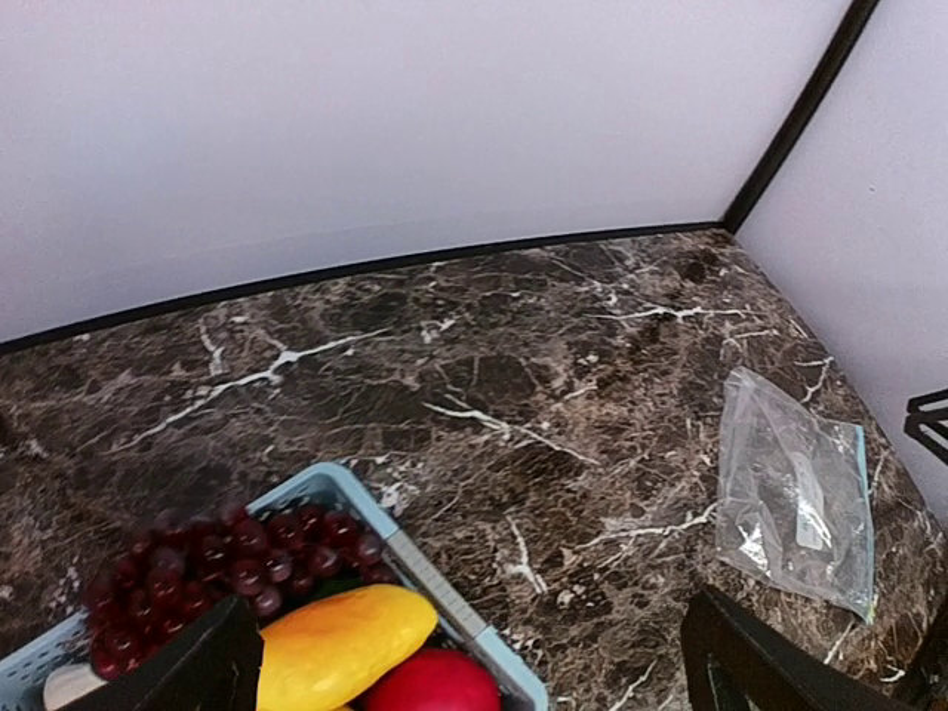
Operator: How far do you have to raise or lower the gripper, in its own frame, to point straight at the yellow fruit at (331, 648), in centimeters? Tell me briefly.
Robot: It's 13.3 cm down in the gripper's frame.
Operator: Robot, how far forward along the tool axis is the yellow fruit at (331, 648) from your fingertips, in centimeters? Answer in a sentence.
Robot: Ignoring sideways offset, the yellow fruit at (331, 648) is ahead of the fingertips along the tool axis by 7.8 cm.
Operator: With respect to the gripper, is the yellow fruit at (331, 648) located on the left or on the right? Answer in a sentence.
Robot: In the photo, the yellow fruit at (331, 648) is found to the left of the gripper.
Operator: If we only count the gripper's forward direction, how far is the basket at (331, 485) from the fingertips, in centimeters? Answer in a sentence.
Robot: Looking down the gripper's axis, the fingertips are behind the basket at (331, 485) by 18.5 cm.
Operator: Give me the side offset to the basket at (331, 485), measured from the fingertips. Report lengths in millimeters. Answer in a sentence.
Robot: To be in line with the basket at (331, 485), the fingertips should slide 86 mm to the left.
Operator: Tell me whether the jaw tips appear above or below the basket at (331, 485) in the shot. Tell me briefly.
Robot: The jaw tips appear below the basket at (331, 485) in the shot.
